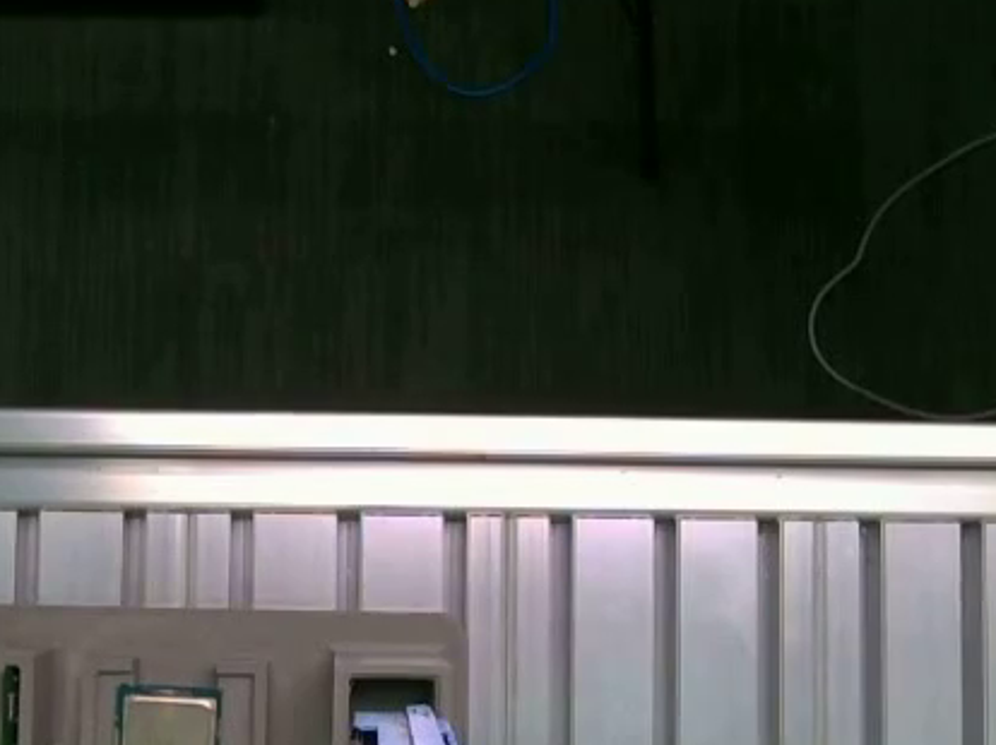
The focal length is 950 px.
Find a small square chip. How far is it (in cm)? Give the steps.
Pixel: (169, 722)
Edge pixels: (119, 737), (218, 741)
Size in pixels = sqrt((218 - 119)**2 + (741 - 737)**2) = 99 px
Real size ~ 3.4 cm
Depth = focal length * real size / size in pixels = 950 * 3.4 / 99 = 32.6 cm
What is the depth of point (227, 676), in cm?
33.5
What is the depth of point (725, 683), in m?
0.357
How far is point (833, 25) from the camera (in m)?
1.221
